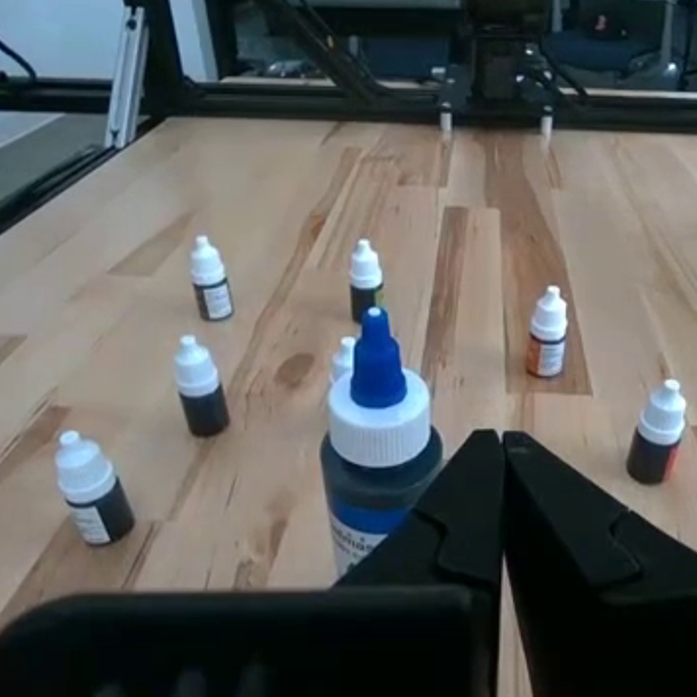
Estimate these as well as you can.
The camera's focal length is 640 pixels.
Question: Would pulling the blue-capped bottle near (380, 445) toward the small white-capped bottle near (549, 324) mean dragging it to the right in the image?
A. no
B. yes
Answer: B. yes

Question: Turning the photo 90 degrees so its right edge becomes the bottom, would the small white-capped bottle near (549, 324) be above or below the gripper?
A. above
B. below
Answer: B. below

